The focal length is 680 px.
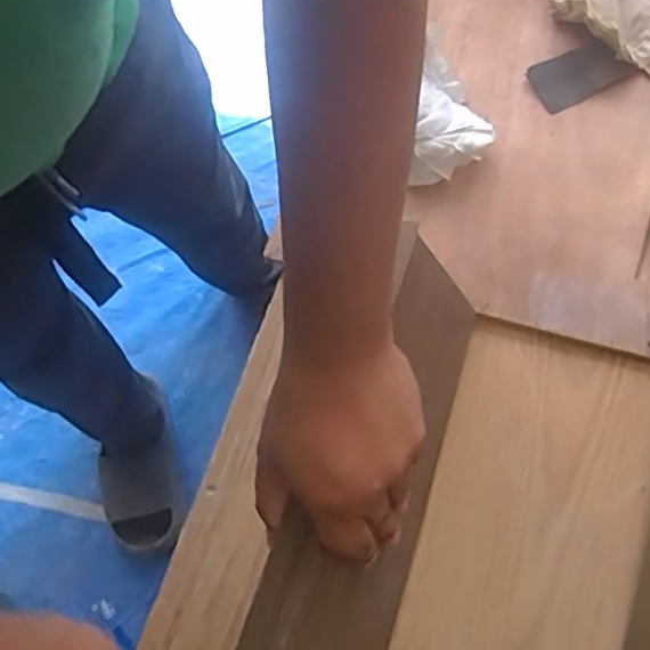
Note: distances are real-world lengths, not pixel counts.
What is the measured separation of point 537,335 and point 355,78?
31.2 centimetres

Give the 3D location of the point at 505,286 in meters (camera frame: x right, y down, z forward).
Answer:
(0.155, -0.033, 0.565)

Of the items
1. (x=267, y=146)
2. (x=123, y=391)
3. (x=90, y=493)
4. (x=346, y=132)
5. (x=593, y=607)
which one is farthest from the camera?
(x=267, y=146)

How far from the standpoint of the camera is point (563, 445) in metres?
0.544

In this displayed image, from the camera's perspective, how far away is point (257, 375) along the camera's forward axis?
58.9 centimetres

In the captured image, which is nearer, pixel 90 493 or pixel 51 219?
pixel 51 219

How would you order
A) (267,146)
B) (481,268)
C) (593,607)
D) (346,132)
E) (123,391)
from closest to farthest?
(346,132)
(593,607)
(481,268)
(123,391)
(267,146)

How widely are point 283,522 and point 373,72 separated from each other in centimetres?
25.6

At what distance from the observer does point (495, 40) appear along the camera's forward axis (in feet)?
2.093

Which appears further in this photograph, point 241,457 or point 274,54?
point 241,457

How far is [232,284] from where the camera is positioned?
3.586ft

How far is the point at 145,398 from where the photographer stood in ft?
3.589

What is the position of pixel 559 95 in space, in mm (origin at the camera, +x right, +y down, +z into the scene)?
(224, -220, 602)

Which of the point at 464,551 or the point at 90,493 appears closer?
the point at 464,551

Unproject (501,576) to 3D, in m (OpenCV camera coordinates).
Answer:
(0.134, 0.184, 0.527)

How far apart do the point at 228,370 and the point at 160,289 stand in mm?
200

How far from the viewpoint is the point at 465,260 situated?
0.577m

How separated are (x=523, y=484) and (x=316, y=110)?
0.346 metres

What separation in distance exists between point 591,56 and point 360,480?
1.574ft

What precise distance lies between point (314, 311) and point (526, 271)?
26.1cm

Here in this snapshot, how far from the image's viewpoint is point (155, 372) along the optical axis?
1234 mm

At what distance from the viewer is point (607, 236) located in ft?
1.859

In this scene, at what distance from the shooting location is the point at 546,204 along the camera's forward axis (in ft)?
1.915
